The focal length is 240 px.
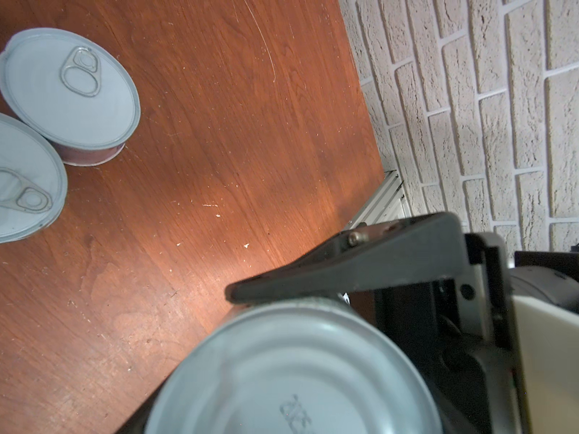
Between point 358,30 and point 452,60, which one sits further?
point 358,30

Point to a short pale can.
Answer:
[273, 357]

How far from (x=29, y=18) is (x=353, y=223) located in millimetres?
489

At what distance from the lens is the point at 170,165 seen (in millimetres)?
276

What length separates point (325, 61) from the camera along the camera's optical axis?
467 millimetres

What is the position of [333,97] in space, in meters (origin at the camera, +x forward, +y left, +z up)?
(0.480, -0.085, 0.217)

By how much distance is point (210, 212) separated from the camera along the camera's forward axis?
30.4 centimetres

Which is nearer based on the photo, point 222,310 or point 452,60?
point 222,310

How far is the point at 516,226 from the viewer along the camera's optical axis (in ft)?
1.770

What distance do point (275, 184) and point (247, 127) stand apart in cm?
8.6

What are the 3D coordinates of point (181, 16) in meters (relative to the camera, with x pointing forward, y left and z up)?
(0.291, 0.123, 0.214)

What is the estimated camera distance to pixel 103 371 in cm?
22.8

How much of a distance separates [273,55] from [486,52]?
382 millimetres

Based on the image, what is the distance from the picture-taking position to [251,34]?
0.355 m

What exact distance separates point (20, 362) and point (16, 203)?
129 millimetres

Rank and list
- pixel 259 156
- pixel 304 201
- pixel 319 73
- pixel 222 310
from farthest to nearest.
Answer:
1. pixel 319 73
2. pixel 304 201
3. pixel 259 156
4. pixel 222 310

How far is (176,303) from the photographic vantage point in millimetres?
274

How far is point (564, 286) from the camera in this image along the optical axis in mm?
135
